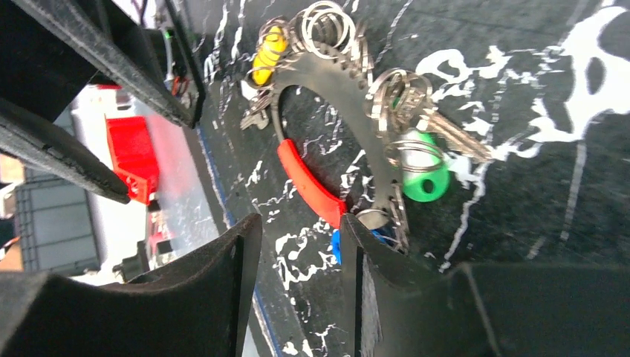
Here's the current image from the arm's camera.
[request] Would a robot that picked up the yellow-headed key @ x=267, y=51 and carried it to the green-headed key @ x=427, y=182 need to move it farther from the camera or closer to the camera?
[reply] closer
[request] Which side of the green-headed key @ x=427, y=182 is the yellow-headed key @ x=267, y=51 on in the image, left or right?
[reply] left
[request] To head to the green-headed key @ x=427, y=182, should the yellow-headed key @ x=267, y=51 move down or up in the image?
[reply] down
